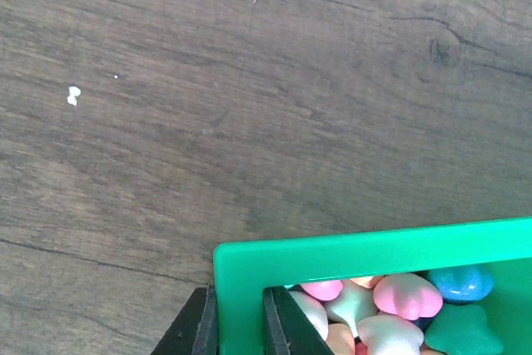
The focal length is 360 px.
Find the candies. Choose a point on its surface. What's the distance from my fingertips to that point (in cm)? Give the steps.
Where the fingertips would meet: pixel (241, 307), depth ≈ 9.5 cm
Candies: pixel (384, 316), depth ≈ 14.1 cm
Ahead = object depth - fingertip depth = 14.1 - 9.5 = 4.6 cm
Right of the fingertips ≈ 5.6 cm
Down from the fingertips ≈ 2.1 cm
Total distance = √(ahead² + right² + down²) = √(4.6² + 5.6² + 2.1²) = 7.5 cm
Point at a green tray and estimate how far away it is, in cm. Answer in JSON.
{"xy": [356, 250], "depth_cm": 9.0}
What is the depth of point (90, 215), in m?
0.153
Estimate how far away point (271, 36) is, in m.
0.170
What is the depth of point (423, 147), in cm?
17.6
